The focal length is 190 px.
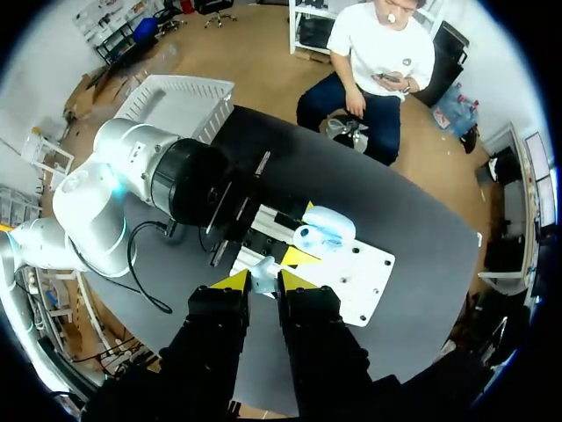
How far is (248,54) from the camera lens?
1452mm

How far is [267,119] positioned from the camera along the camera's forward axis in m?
0.398

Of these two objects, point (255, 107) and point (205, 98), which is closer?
point (205, 98)

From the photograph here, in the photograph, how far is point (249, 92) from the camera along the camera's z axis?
4.358 feet

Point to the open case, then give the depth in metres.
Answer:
(325, 230), 0.157 metres

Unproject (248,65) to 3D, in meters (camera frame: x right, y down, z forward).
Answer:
(-0.218, -1.334, 1.407)

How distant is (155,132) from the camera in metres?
0.181

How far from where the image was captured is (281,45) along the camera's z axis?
4.816 ft

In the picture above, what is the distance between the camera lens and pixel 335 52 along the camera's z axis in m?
0.645

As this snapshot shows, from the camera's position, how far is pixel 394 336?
274 millimetres

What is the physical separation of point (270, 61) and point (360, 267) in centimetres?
185.7

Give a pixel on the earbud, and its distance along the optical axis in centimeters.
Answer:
[262, 280], 9.7 centimeters

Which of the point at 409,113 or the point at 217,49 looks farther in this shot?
the point at 217,49

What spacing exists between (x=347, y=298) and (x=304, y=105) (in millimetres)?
781

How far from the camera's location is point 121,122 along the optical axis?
183 millimetres

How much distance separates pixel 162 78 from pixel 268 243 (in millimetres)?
544

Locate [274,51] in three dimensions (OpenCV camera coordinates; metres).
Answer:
(0.037, -1.589, 1.443)

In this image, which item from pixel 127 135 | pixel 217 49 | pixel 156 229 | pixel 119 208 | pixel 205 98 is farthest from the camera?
pixel 217 49

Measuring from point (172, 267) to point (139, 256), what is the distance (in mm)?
104
